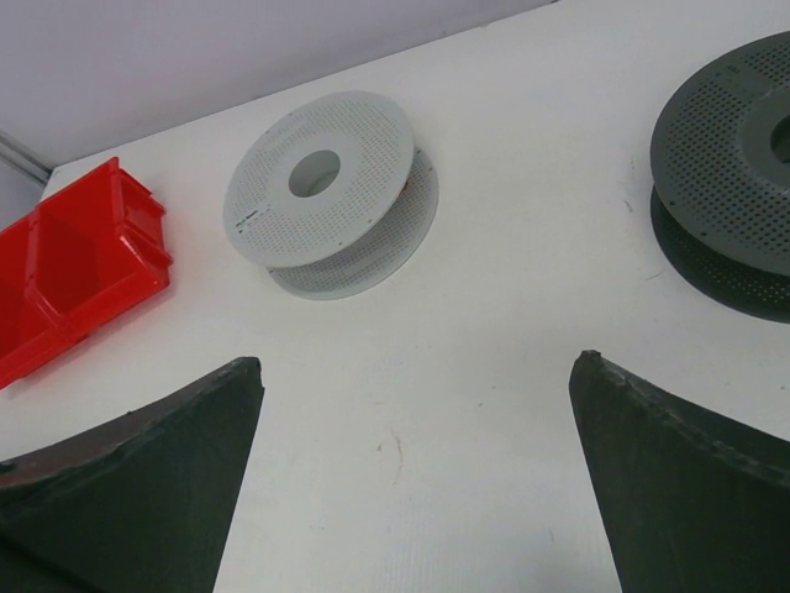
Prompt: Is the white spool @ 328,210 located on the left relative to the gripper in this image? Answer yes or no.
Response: Yes

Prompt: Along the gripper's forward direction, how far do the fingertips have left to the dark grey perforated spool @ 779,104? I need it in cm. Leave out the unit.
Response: 23.9

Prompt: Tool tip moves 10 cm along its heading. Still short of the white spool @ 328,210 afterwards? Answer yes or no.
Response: Yes

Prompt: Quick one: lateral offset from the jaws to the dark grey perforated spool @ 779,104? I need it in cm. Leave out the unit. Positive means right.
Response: +23.8

